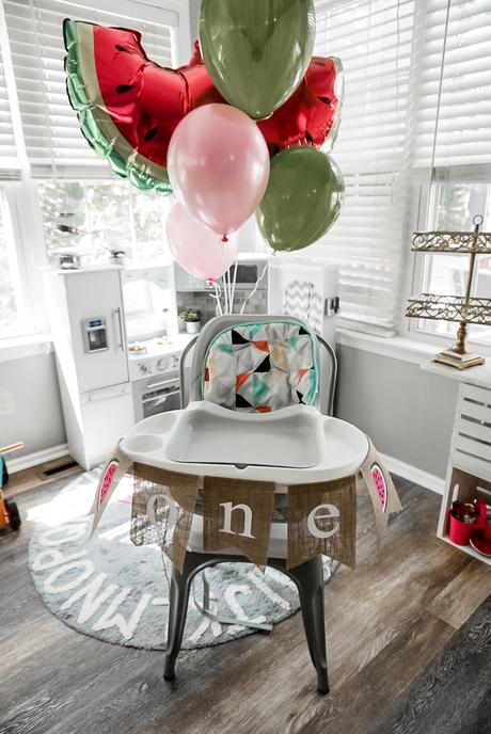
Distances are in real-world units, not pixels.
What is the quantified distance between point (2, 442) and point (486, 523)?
2512 mm

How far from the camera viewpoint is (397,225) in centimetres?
254

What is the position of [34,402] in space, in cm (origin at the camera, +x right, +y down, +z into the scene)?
(-122, 21, 284)

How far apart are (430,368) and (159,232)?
2.06 meters

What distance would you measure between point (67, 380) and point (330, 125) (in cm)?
190

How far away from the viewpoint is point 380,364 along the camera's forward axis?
107 inches

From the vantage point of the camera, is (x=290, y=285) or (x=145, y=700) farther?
(x=290, y=285)

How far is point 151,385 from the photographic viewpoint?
2922mm

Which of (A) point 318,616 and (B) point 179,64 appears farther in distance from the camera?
(B) point 179,64

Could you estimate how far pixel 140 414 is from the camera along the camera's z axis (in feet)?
9.55

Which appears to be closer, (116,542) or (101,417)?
(116,542)

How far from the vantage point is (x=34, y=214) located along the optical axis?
8.93 feet

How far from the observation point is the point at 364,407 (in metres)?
2.86

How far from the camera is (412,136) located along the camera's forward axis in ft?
7.89

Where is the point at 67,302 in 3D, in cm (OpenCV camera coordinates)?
(-89, -32, 247)

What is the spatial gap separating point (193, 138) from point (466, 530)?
190 centimetres

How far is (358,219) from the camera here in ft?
8.98

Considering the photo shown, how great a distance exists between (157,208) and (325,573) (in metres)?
2.45

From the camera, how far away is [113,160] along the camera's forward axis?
152cm

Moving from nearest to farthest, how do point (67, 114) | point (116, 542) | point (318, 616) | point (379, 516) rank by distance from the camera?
point (379, 516), point (318, 616), point (116, 542), point (67, 114)

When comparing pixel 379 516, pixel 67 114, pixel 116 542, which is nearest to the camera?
pixel 379 516

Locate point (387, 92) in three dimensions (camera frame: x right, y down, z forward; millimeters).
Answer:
(710, -1369, 2453)

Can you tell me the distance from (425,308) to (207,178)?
1.28 metres
